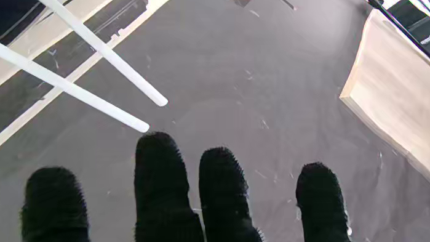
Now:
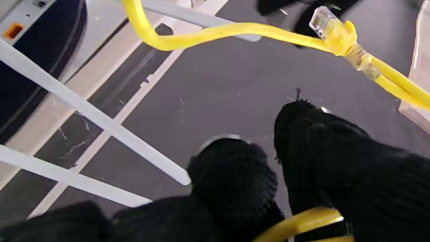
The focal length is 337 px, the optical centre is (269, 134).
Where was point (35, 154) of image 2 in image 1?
[3, 83]
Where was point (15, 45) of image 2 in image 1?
out of view
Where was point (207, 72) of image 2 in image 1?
[174, 36]
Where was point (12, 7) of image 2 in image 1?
out of view
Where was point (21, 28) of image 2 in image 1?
out of view
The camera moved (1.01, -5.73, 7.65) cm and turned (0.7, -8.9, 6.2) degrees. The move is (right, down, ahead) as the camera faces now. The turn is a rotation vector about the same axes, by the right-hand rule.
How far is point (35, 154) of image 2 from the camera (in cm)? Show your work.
Match in image 1: (3, 83)
Lens distortion: small
Without the rotation = (3, 83) rotated by (-0.7, 8.9, -6.2) degrees = (76, 116)
Shift in x = 76 - 35 = 41 px
Pixels from centre = 76 - 269 = -193 px
Depth = (focal length * move right - pixels from centre * move ahead) / shift = (337 * 1.01 - (-193) * 7.65) / 41 = (340.37 - (-1476.45)) / 41 = 1816.82 / 41 = 44.3 cm
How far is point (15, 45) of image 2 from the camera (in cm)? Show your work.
Match in image 1: out of view, so can't triangulate
Depth: about 28.3 cm
